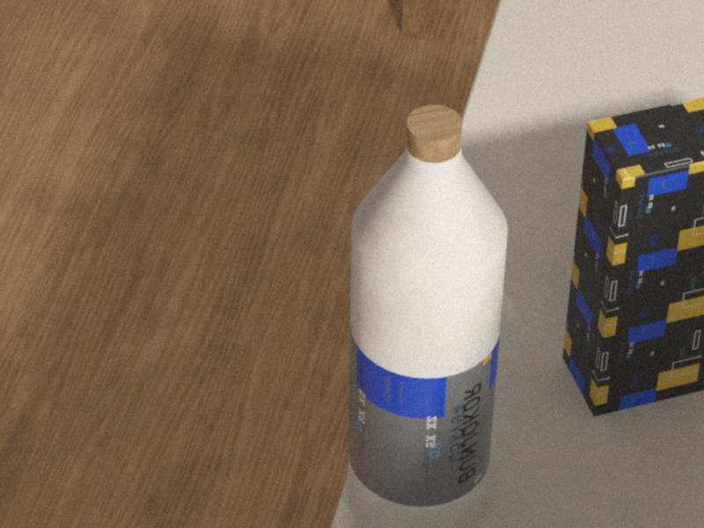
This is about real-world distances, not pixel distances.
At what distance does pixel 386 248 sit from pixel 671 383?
0.317 meters

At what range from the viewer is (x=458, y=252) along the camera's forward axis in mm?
1308

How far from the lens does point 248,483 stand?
8.917 ft

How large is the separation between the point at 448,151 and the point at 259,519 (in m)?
1.449

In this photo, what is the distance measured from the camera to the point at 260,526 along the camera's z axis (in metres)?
2.673

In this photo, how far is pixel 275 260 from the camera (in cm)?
297.7

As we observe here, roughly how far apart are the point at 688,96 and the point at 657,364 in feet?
1.039

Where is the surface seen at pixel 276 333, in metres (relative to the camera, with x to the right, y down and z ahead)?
(-0.091, 0.085, 2.886)

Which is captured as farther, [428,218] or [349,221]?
[349,221]

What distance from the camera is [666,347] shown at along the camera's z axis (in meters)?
1.525

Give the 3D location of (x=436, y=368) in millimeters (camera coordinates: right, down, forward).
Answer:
(48, 60, 1359)

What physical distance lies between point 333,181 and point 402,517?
1.648m

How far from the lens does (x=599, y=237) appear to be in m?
1.464

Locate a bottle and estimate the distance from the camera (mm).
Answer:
(424, 334), 1339 mm

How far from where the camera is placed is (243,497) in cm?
270.3

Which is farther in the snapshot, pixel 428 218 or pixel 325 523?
pixel 325 523

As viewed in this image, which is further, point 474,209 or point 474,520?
point 474,520

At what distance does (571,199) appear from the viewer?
170.0 cm
